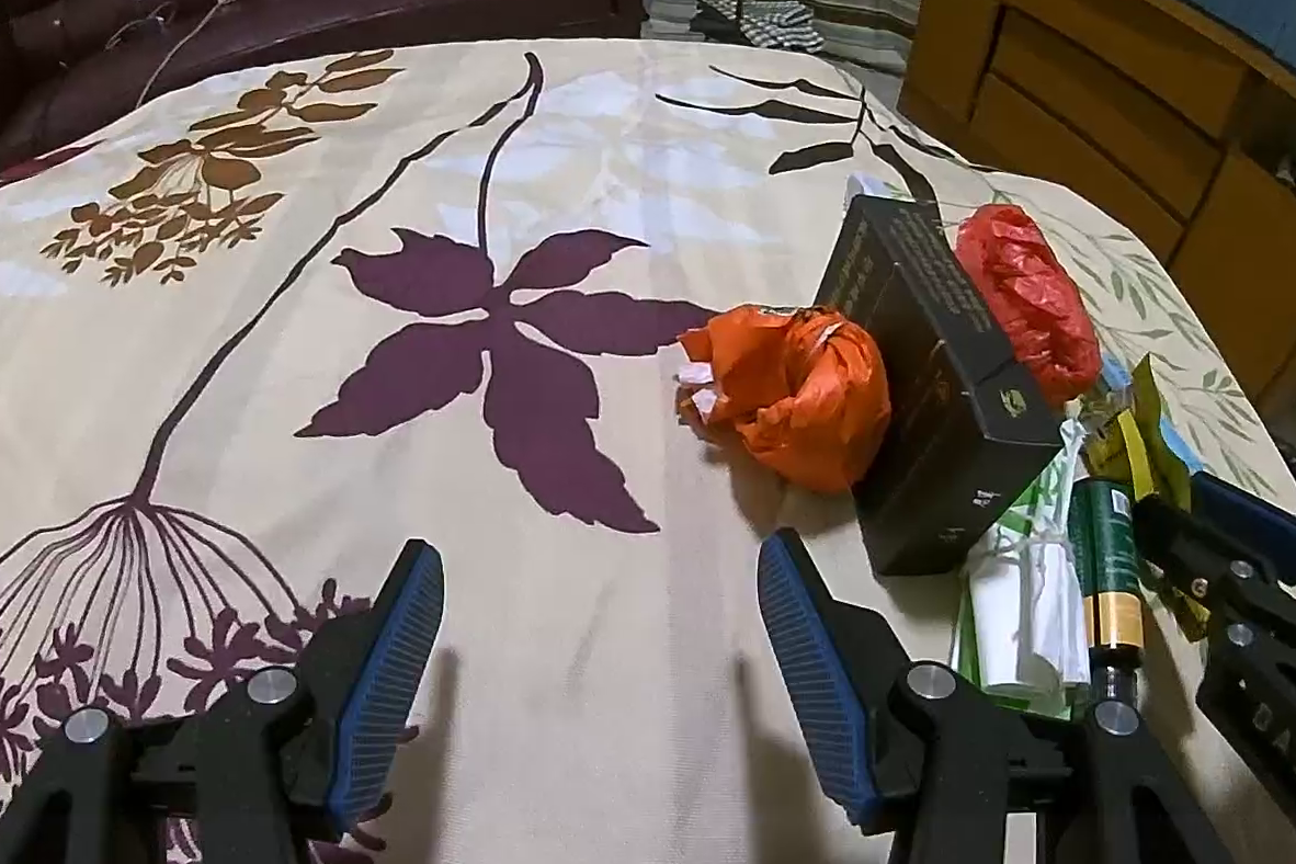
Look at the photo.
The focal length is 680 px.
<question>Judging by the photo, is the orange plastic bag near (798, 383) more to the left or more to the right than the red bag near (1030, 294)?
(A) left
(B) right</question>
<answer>A</answer>
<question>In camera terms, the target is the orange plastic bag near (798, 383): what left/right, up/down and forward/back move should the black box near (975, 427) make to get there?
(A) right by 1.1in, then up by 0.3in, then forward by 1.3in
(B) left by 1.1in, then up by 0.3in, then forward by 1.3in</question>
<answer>B</answer>
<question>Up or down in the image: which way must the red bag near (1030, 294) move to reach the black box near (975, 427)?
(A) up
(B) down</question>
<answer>B</answer>
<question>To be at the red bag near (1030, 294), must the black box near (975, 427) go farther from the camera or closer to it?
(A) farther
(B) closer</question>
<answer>A</answer>
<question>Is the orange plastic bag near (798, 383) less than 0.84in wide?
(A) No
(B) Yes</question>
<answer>A</answer>
